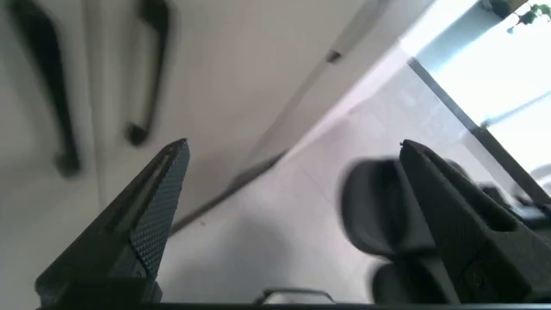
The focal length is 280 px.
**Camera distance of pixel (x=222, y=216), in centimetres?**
about 91.2 centimetres

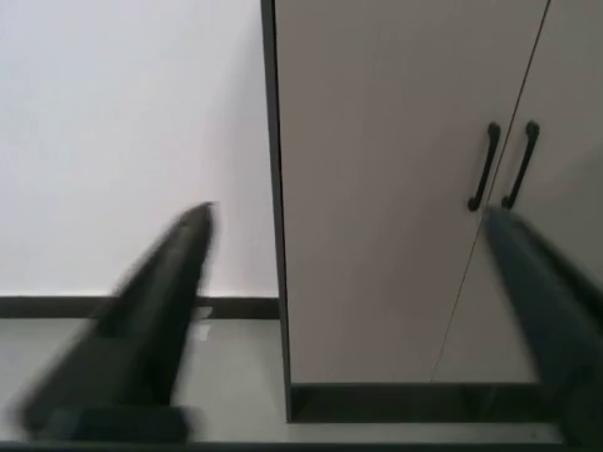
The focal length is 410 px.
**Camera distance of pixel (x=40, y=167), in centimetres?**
about 62.9 centimetres

